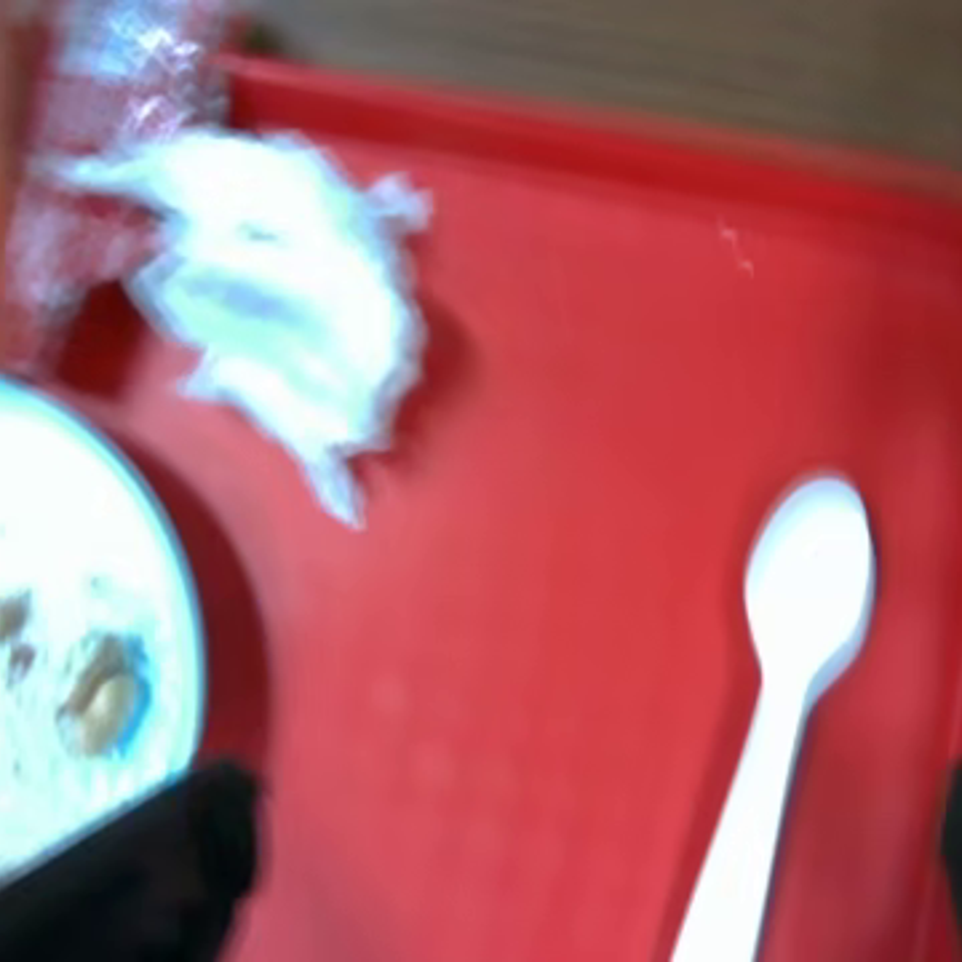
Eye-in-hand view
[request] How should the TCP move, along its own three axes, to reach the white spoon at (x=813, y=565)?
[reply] 6.0 cm to the right / 5.3 cm down / 14.1 cm forward.
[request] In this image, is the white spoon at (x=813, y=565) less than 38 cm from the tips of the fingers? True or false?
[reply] True.
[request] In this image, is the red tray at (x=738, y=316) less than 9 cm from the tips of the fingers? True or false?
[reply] False.
